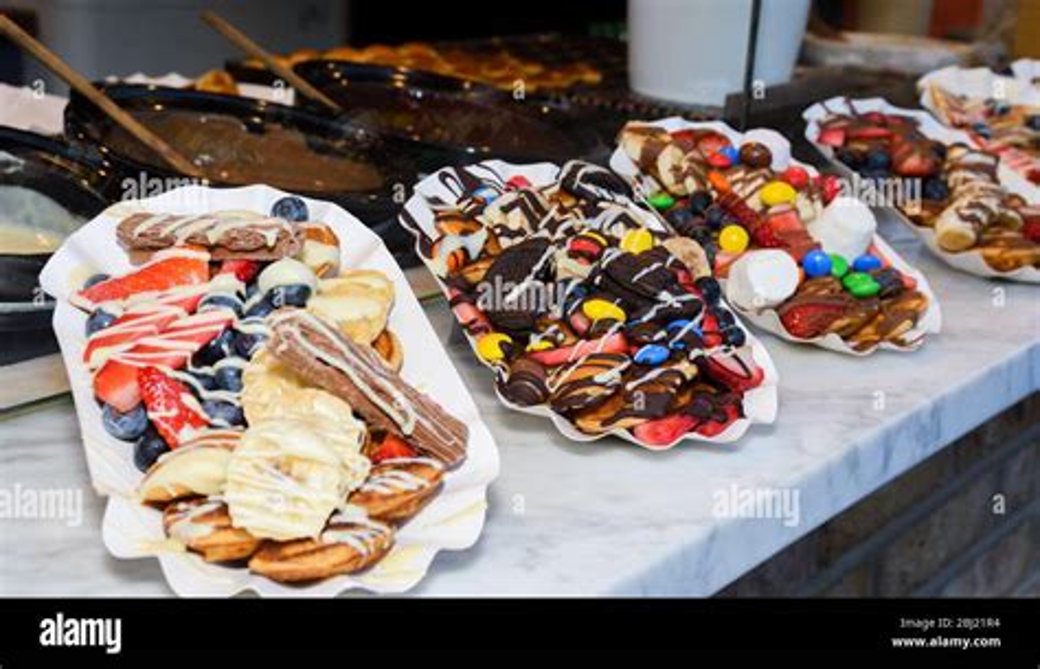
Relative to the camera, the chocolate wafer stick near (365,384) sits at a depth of 72.9 centimetres.
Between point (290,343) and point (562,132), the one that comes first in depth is point (290,343).
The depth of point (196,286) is 77.6 centimetres.
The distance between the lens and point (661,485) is 78.2 centimetres.
